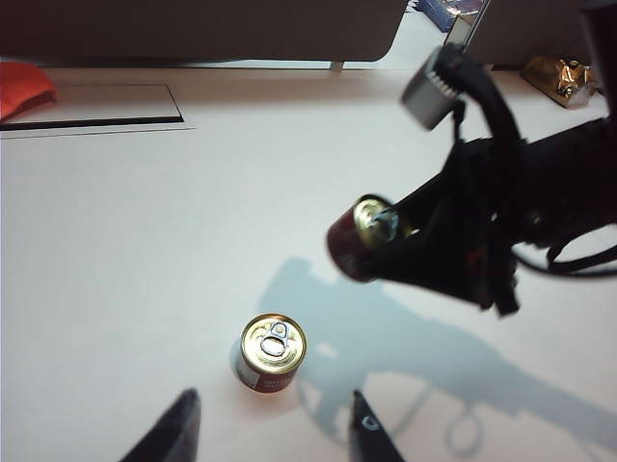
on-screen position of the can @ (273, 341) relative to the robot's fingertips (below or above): above
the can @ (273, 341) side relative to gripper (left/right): left
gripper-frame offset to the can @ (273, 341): 28 mm to the left, 171 mm down, 203 mm forward
